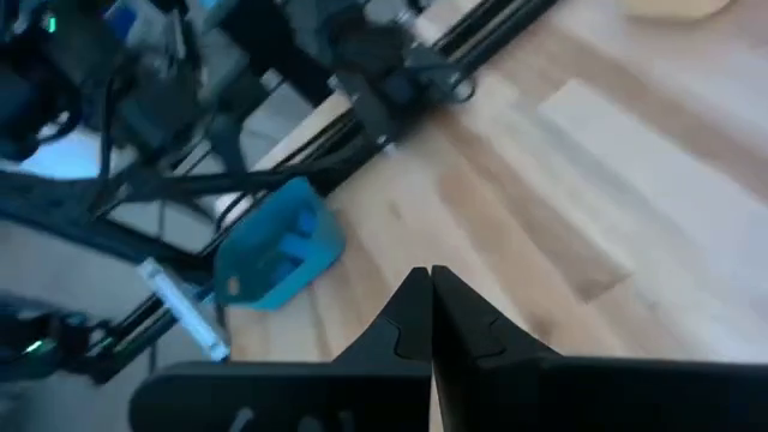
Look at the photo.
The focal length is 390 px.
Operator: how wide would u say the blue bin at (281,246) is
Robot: approx. 16.1 centimetres
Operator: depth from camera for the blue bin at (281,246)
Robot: approx. 49.9 centimetres
